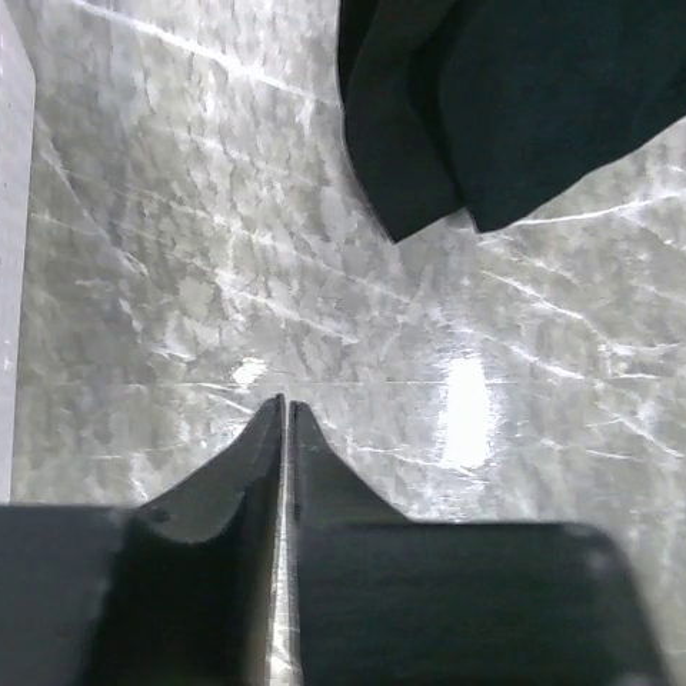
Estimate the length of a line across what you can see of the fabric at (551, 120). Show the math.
Physical size ≈ 16.2 cm
Edge pixels: (345, 120), (675, 120)
Apparent size = 675 - 345 = 330 px
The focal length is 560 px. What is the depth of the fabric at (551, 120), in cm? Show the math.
Depth = focal length × physical size / apparent size = 560 × 16.2 / 330 = 27.5 cm
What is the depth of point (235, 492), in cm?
8.5
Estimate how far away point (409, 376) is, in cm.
28.2
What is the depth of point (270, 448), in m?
0.107
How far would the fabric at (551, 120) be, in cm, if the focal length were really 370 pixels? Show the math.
Depth = focal length × physical size / apparent size = 370 × 16.2 / 330 = 18.2 cm
